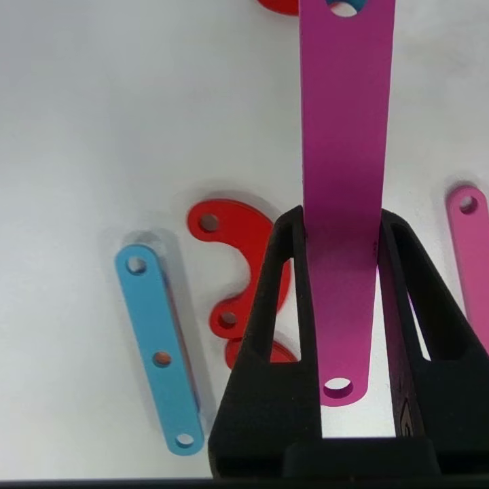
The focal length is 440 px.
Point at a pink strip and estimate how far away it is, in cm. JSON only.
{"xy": [345, 43], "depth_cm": 9.8}
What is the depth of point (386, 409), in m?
0.245
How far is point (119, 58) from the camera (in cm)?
19.2
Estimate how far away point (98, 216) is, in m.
0.210
